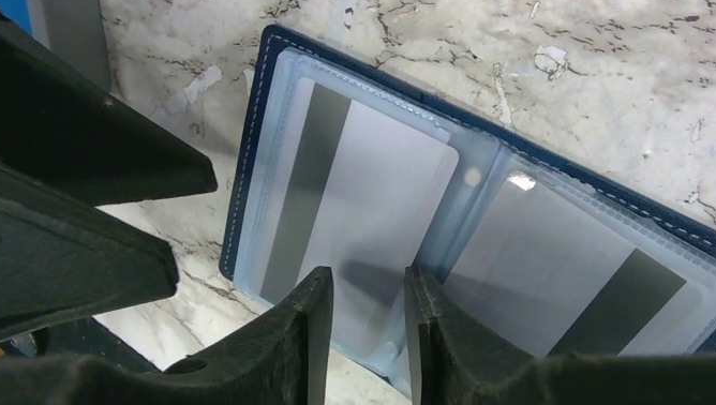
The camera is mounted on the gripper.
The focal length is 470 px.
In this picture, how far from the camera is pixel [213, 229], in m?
approximately 0.203 metres
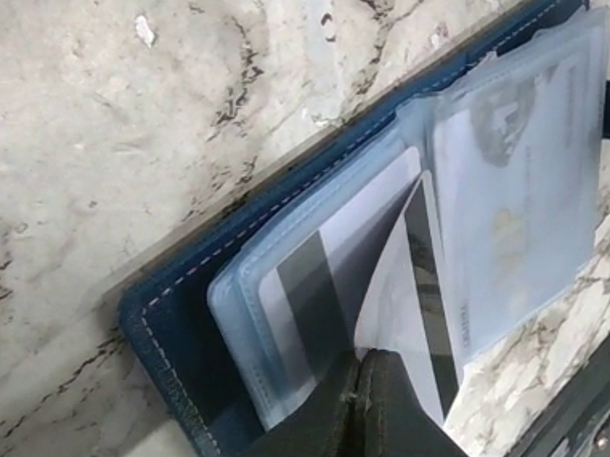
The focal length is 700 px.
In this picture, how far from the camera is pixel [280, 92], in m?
approximately 0.139 metres
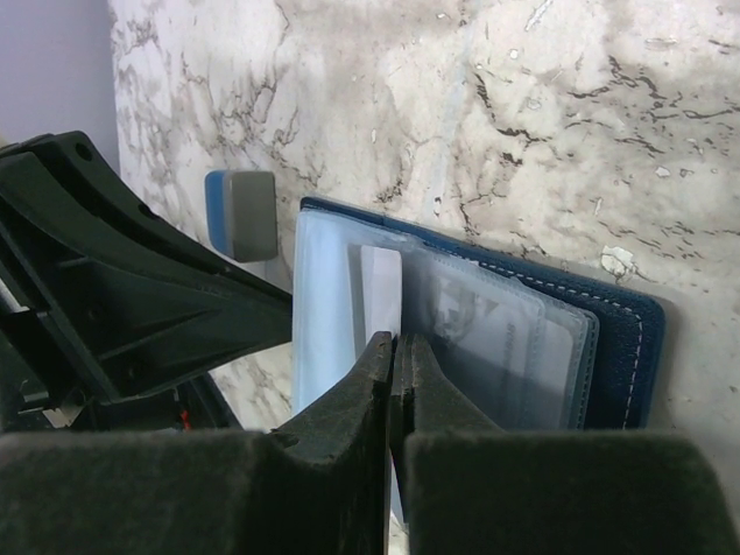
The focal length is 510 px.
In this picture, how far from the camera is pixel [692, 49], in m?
approximately 0.088 metres
